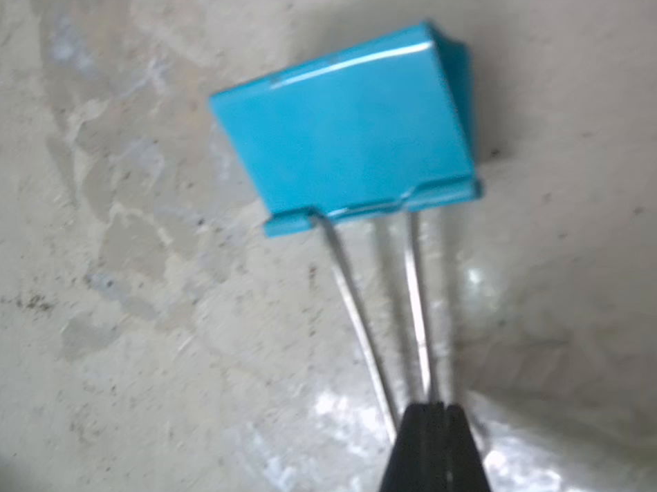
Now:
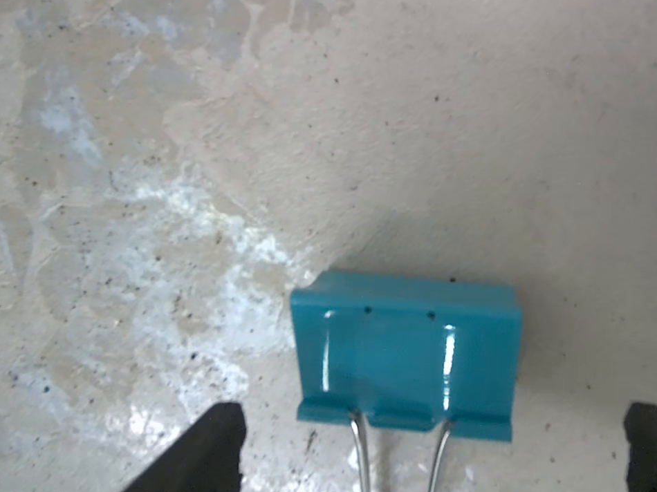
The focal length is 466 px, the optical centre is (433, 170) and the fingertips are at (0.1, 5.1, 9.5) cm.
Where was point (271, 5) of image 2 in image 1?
out of view
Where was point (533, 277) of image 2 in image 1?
[489, 25]
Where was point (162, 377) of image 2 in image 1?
[183, 249]
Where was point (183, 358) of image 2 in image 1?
[194, 227]
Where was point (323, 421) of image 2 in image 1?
[290, 233]
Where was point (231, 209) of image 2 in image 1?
[196, 73]
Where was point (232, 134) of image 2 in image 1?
[181, 1]
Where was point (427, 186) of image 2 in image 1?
out of view
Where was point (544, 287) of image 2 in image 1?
[504, 32]
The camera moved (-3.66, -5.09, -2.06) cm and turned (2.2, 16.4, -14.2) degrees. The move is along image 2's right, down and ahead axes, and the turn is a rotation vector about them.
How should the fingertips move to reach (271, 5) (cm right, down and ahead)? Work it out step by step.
Match in image 1: out of view, so can't triangulate
Depth ~ 13.0 cm
Right of the camera ~ -4.5 cm
Down from the camera ~ -4.3 cm
From the fingertips = (right, down, depth) - fingertips = (-4.5, -4.3, 13.0) - (0.1, 5.1, 9.5) = (-4.6, -9.4, 3.5) cm
Would the fingertips close on that exact spot? no
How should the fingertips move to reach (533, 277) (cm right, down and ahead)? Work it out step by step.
Match in image 1: (489, 25)
Lens distortion: small
Corrected for the turn = (489, 25) rotated by (-2.2, -16.4, 14.2) degrees = (388, 46)
Parallax in y = 46 - 277 = -231 px
Pixels from centre = 46 - 170 = -124 px
Depth = (focal length * move down - pixels from centre * move ahead) / parallax = (466 * (-5.09) - (-124) * (-2.06)) / (-231) = (-2371.94 - 255.44) / (-231) = -2627.38 / (-231) = 11.4 cm
Right of the camera ~ 2.4 cm
Down from the camera ~ 2.4 cm
From the fingertips = (right, down, depth) - fingertips = (2.4, 2.4, 11.4) - (0.1, 5.1, 9.5) = (2.3, -2.7, 1.9) cm
Would the fingertips close on that exact spot? no
